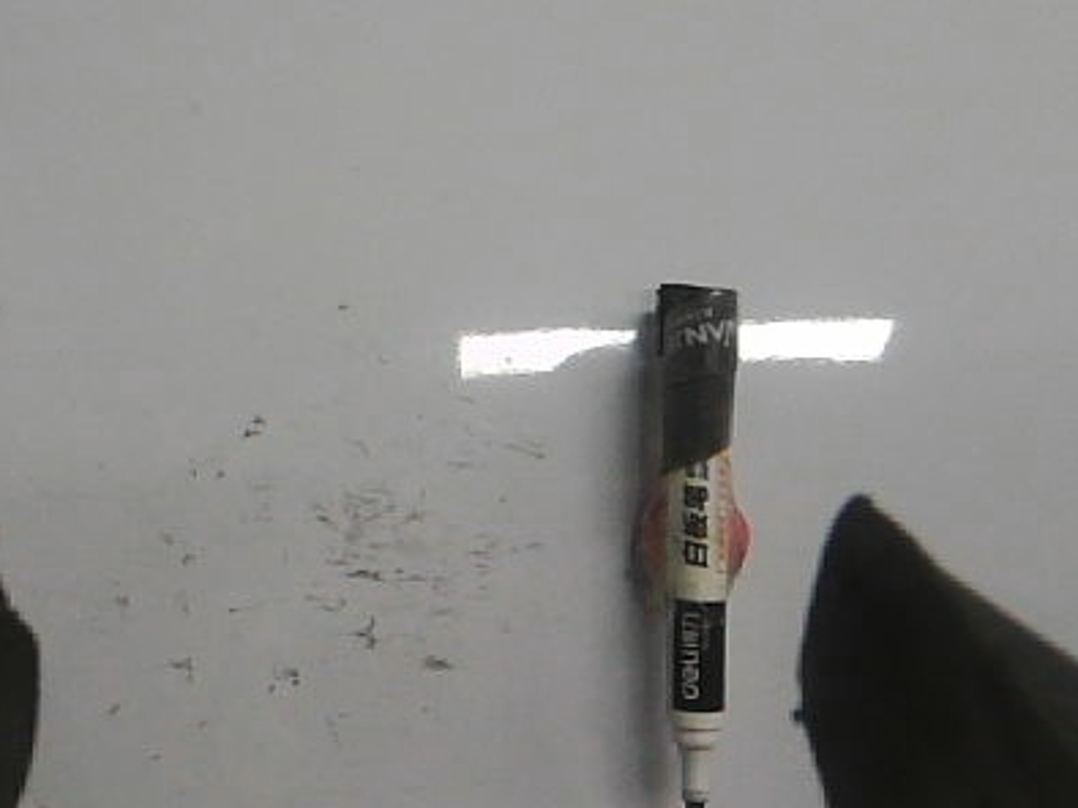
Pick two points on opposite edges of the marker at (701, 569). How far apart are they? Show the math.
True size ≈ 12.3 cm
Opposite edges: (688, 286), (711, 761)
Size in the image = √((711 − 688)² + (761 − 286)²) = 476 px
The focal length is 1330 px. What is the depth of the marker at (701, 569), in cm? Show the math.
Distance from the camera = focal length × true size ÷ size in the image = 1330 × 12.3 ÷ 476 = 34.4 cm
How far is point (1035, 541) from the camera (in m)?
0.381
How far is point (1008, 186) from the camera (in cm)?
38.7
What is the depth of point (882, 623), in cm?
10.1
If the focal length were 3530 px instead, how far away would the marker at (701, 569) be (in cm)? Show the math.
Distance from the camera = focal length × true size ÷ size in the image = 3530 × 12.3 ÷ 476 = 91.2 cm
